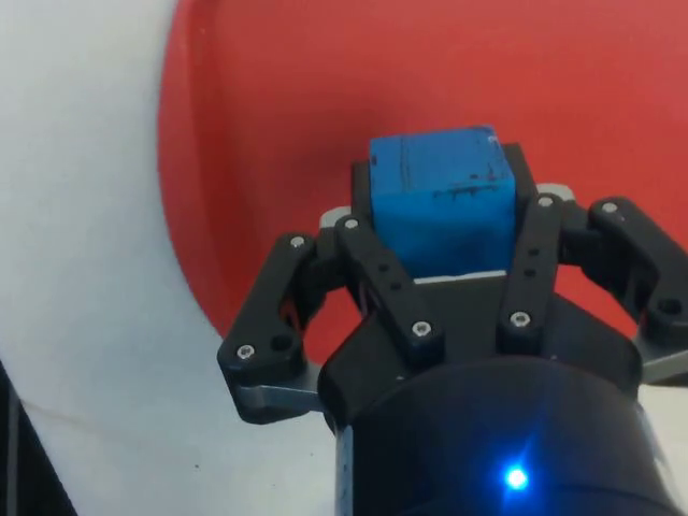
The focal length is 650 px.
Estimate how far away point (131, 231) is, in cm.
38.9
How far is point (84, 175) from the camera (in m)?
0.365
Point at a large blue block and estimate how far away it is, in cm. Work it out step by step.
Pixel: (457, 203)
Edge pixels: (373, 211), (514, 195)
Size in the image = √((514 − 373)² + (211 − 195)²) = 142 px
Real size ≈ 4.0 cm
Distance = focal length × real size ÷ size in the image = 650 × 4.0 ÷ 142 = 18.3 cm
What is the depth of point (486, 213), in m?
0.190
